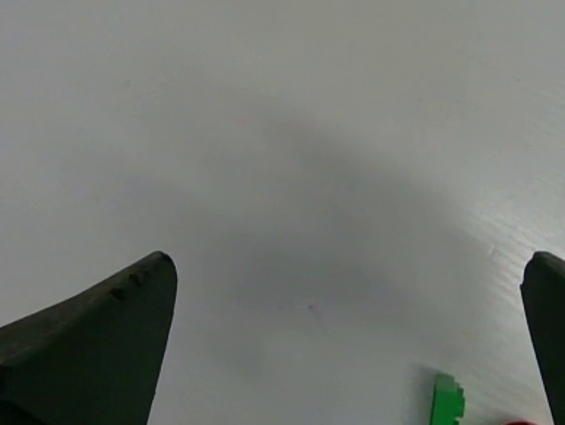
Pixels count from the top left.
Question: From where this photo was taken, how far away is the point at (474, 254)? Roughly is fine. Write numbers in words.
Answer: Twenty-eight centimetres.

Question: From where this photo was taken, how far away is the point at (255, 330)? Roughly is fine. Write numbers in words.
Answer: Thirty-one centimetres.

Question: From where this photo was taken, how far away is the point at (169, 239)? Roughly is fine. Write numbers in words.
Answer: Thirty-three centimetres.

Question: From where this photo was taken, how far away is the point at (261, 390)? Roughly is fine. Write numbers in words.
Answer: Thirty-one centimetres.

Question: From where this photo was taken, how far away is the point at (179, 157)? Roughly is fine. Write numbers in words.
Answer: Thirty-three centimetres.

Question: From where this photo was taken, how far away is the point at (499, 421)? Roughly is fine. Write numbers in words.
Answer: Twenty-eight centimetres.

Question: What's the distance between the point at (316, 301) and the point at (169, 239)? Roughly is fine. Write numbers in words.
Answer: Nine centimetres.

